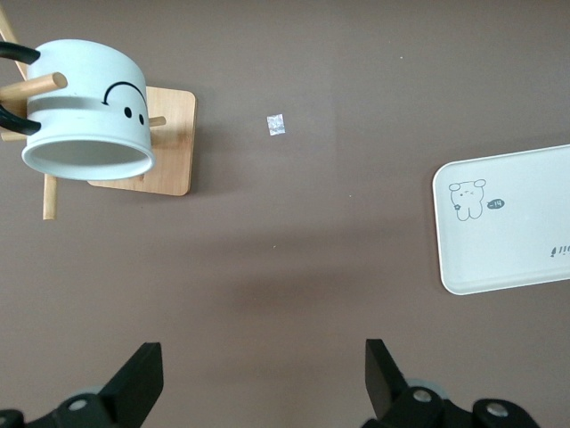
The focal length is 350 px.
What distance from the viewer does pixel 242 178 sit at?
1.807ft

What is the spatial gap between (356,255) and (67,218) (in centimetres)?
47.7

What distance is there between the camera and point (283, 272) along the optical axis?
57.0 centimetres

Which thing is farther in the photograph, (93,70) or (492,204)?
(492,204)

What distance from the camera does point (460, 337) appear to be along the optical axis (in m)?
0.586

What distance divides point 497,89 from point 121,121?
1.783ft

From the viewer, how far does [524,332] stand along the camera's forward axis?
0.585 meters

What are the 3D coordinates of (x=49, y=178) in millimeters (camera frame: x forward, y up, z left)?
(314, 36, 219)

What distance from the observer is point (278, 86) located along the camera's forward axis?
53.3 cm

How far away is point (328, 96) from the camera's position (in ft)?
1.754

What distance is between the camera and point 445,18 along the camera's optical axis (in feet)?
1.703

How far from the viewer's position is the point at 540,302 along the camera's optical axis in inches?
22.75

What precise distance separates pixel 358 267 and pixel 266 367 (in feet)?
0.766

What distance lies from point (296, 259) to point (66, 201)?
1.262ft

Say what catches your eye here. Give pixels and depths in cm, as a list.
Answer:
- cup [90,117]: 25.1 cm
- small pale scrap [277,125]: 54.1 cm
- tray [508,224]: 55.9 cm

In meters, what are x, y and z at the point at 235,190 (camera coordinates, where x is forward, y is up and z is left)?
(0.553, 0.044, 0.084)

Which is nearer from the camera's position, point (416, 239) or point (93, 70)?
point (93, 70)
